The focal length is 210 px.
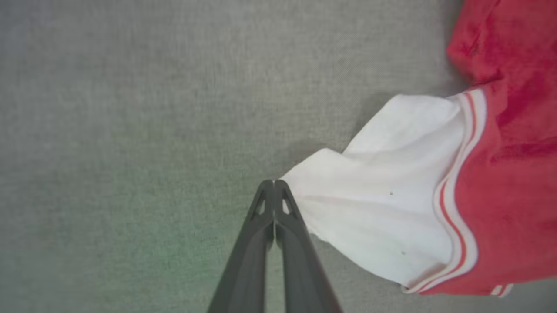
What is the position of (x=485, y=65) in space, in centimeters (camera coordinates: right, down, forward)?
(14.3, -6.9, 13.8)

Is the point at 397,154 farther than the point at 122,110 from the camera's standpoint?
Yes

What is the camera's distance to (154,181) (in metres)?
0.11

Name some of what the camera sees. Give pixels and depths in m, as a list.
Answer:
- white cloth (391, 204): 0.129 m

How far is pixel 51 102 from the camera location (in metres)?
0.10

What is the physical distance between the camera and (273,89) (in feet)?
0.41

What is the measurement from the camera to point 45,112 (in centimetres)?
10.4

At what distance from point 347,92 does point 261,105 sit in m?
0.06

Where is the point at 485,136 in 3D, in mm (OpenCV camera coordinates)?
(132, -19, 129)

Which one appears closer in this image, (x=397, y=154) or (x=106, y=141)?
(x=106, y=141)

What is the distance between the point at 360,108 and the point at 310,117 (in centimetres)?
3.4

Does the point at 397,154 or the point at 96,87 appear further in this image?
the point at 397,154

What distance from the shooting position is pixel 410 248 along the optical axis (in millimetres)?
131

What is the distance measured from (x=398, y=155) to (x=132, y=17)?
0.17 m

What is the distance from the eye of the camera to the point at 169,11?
11.4cm

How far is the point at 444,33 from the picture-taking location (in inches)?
5.84

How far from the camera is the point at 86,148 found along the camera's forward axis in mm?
108

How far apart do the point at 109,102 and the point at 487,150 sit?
0.23m
